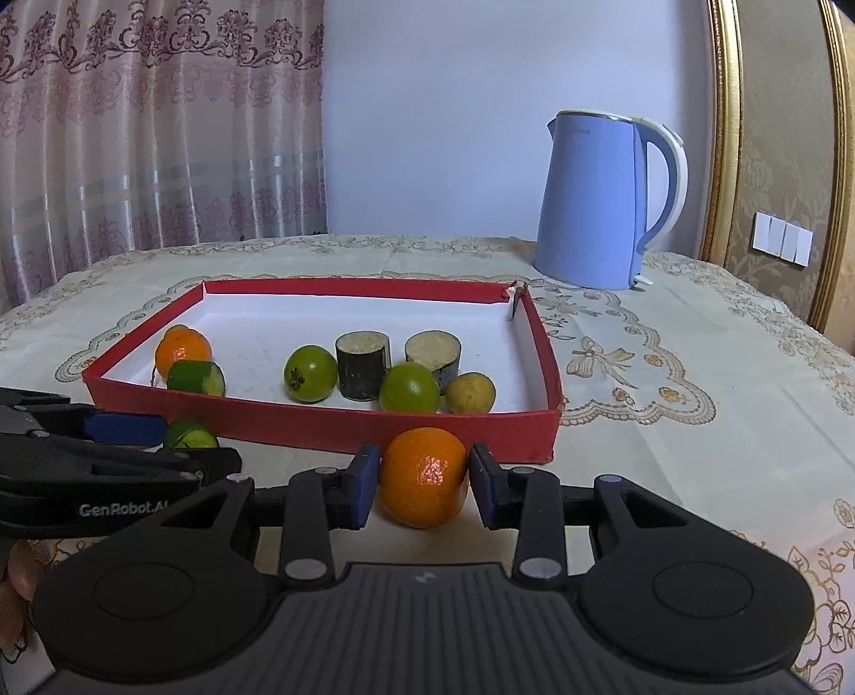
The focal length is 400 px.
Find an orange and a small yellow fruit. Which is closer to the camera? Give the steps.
Orange: pixel (426, 462), depth ≈ 13.5 cm
Small yellow fruit: pixel (470, 392), depth ≈ 22.1 cm
Depths: 13.5 < 22.1
Closer to the camera: orange
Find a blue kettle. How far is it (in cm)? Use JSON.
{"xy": [595, 235], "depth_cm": 45.2}
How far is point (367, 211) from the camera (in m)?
1.310
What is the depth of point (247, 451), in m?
0.203
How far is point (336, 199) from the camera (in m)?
1.337
